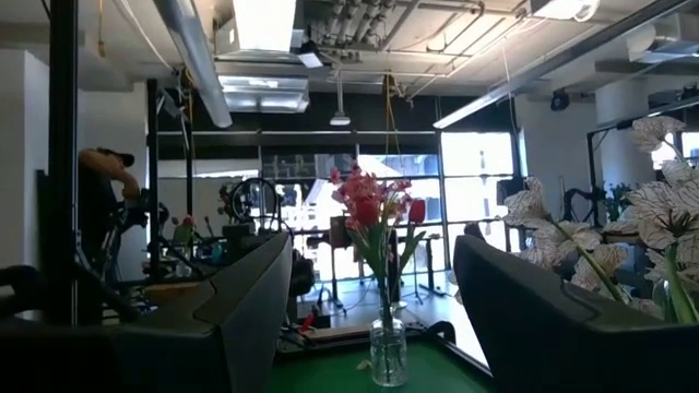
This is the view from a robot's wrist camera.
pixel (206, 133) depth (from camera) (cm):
481.3
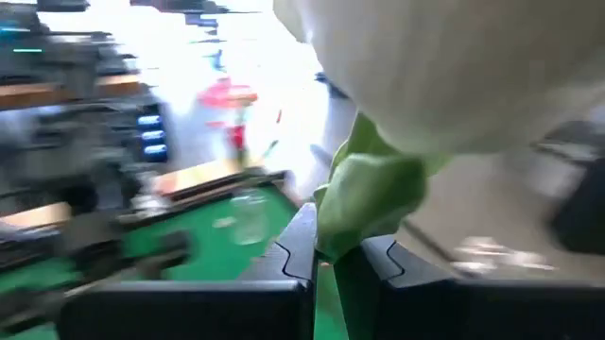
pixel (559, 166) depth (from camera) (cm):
276.4
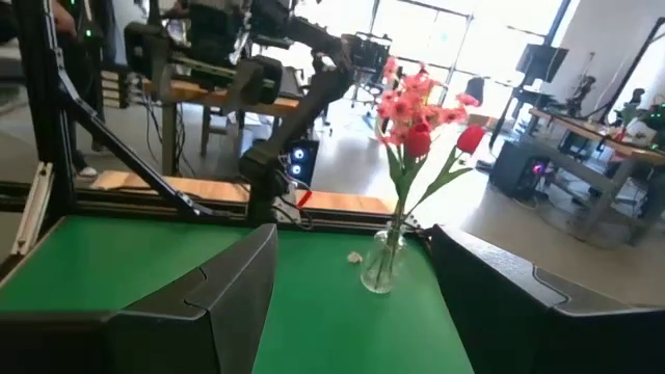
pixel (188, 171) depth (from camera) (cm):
246.5
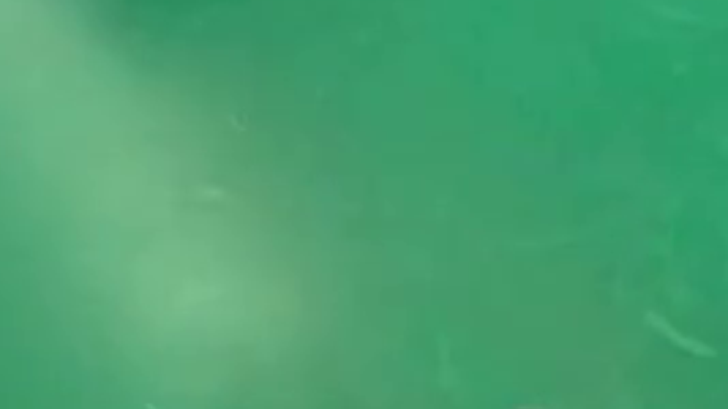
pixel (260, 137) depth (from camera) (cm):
32.1
